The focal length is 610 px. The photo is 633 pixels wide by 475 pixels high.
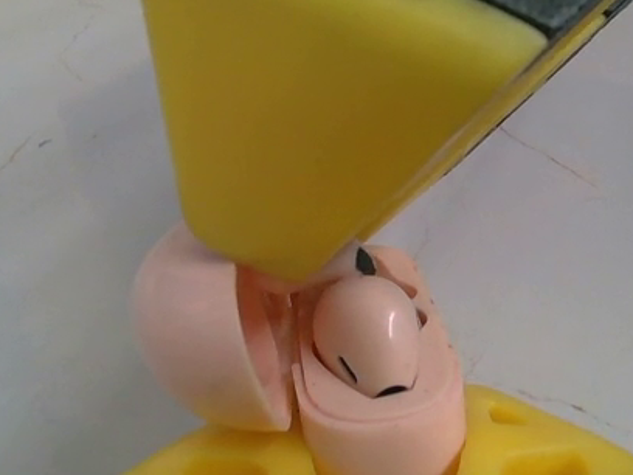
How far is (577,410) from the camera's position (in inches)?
7.12

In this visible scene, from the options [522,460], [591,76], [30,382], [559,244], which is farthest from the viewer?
[591,76]

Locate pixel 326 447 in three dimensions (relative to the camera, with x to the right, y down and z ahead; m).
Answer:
(0.001, 0.023, 0.069)

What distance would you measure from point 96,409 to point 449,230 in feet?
0.471

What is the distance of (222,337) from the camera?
0.065 m

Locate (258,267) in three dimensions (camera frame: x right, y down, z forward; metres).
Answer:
(-0.006, 0.003, 0.069)

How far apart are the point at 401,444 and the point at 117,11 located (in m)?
0.486

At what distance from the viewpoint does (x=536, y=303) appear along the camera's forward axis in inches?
8.47

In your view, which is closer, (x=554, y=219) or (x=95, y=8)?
(x=554, y=219)

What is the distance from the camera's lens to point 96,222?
10.73 inches

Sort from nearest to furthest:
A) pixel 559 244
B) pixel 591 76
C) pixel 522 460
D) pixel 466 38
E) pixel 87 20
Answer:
pixel 466 38 → pixel 522 460 → pixel 559 244 → pixel 591 76 → pixel 87 20

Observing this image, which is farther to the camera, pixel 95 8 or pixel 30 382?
pixel 95 8

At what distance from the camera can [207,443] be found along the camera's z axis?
2.93 inches

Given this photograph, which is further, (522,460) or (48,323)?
(48,323)

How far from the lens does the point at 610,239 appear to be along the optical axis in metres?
0.238

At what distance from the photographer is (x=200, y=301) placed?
6.7 cm

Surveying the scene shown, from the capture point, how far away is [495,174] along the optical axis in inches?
10.95

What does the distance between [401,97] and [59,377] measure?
0.636 feet

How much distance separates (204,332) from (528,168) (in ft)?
0.803

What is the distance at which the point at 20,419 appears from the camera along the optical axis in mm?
199

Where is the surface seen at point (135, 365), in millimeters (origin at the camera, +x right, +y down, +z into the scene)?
(-59, 42, 211)

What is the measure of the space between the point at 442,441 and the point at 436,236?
0.184 m
